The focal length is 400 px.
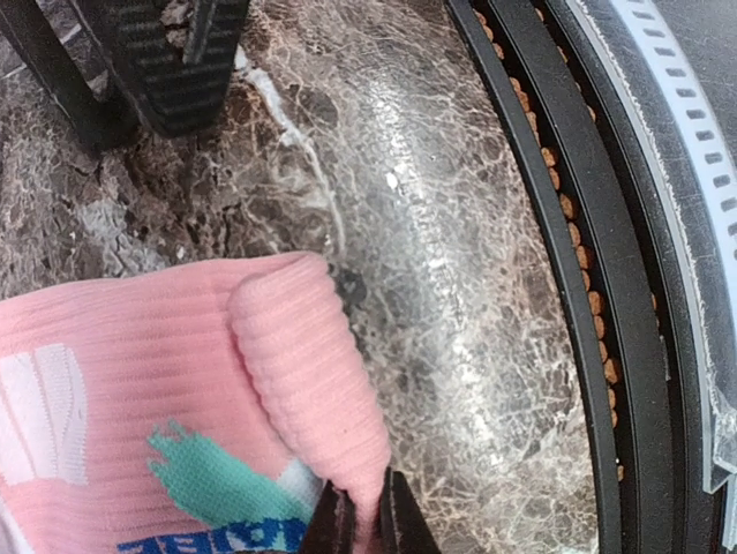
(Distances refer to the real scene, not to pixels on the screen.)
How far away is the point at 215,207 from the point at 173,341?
4.0cm

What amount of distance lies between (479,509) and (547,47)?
0.16 m

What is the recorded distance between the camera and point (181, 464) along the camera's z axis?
3.27 inches

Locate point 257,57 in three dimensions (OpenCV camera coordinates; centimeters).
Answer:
(-3.6, -7.2, 11.2)

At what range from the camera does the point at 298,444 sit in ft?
0.27

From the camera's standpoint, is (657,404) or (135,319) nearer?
(135,319)

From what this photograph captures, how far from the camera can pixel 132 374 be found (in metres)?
0.09

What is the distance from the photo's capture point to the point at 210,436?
0.09 meters

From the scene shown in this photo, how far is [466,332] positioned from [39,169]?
15.2 centimetres

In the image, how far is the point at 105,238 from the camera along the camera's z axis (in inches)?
3.99

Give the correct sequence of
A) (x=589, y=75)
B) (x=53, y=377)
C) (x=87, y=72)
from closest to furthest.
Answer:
(x=53, y=377), (x=87, y=72), (x=589, y=75)

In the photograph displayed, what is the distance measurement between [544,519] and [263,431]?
96 millimetres

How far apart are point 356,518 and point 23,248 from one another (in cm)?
13.2

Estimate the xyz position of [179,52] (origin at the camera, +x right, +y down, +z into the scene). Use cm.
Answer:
(-6.4, -7.7, 11.0)

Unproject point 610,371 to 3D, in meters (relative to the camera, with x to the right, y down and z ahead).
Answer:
(0.085, 0.033, 0.118)

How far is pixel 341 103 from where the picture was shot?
0.11 meters

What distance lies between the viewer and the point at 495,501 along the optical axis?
10.5 centimetres

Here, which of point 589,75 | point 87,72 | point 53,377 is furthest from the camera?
point 589,75

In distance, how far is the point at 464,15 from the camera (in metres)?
0.12

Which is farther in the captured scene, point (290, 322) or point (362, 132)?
point (362, 132)

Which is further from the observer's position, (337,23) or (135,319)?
(337,23)

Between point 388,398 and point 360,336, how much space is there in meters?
0.02

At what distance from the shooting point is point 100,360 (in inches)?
3.36
